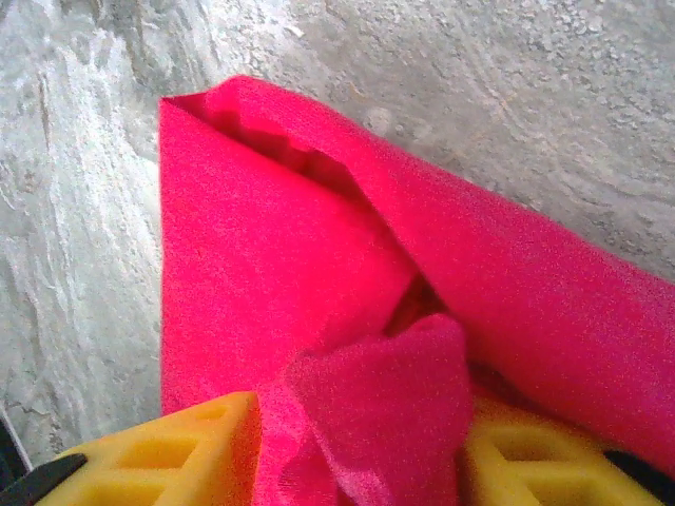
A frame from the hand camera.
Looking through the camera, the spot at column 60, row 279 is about 282 millimeters away.
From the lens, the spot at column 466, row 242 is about 98 millimeters away.
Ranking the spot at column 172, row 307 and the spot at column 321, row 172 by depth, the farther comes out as the spot at column 172, row 307.
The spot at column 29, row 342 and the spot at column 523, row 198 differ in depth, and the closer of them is the spot at column 523, row 198.
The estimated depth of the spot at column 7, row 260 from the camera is 334 millimeters.
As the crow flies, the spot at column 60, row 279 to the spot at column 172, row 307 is 138 millimeters.
